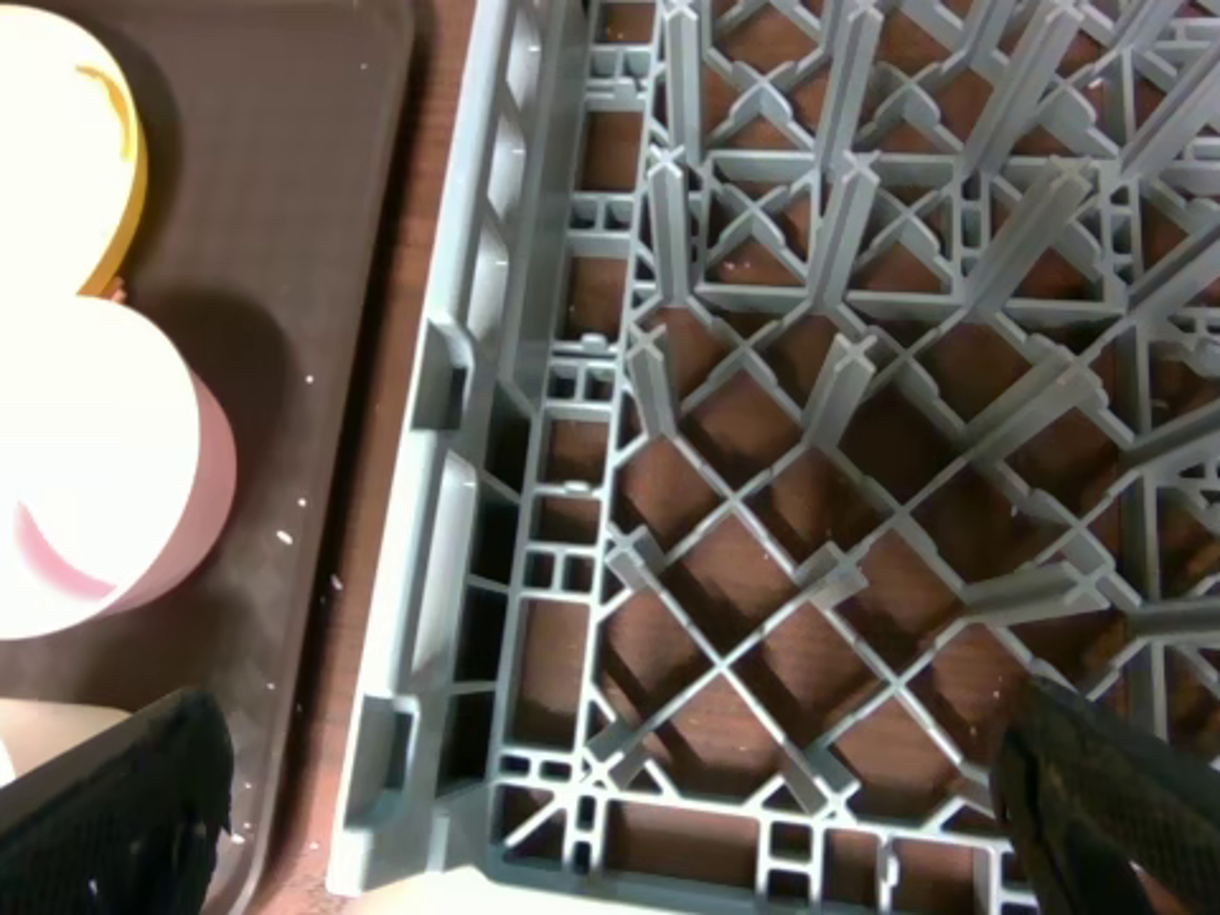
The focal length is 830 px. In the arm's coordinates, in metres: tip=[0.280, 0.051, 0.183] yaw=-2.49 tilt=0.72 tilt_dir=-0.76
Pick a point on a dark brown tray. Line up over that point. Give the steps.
Dark brown tray: pixel (265, 77)
Going straight down, the gripper lands at: (678, 716)
Gap right in the image ≈ -0.181 m
Gap up in the image ≈ 0.271 m
Image right, in the arm's axes = (cos(yaw), sin(yaw)) = (cos(-2.49), sin(-2.49)) = (-0.795, -0.606)
Image up, in the arm's axes = (-sin(yaw), cos(yaw)) = (0.606, -0.795)
Move = gap right × image right + gap up × image up = -0.181 × (-0.795, -0.606) + 0.271 × (0.606, -0.795) = (0.308, -0.106) m
Target = tip + move = (0.280, 0.051) + (0.308, -0.106) = (0.588, -0.055) m
Length of the move = √(0.308² + (-0.106)²) = 0.326 m
Lined up already (within 0.02 m)? 0.326 ≥ 0.02, so no
